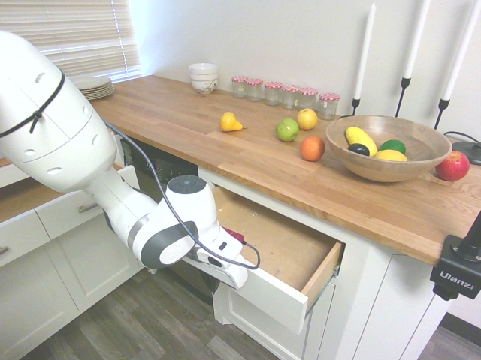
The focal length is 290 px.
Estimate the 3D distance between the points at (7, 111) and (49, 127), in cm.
3.6
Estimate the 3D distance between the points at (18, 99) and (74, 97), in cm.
5.4
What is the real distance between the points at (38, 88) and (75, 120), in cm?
4.3
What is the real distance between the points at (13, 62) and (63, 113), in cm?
5.8
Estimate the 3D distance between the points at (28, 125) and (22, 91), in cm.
3.2
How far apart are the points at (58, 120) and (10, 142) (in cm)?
4.9
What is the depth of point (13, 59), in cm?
26.6
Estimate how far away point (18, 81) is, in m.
0.269
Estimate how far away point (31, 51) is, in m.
0.283
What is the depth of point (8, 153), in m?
0.302
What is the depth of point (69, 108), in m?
0.308
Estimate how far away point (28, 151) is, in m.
0.300
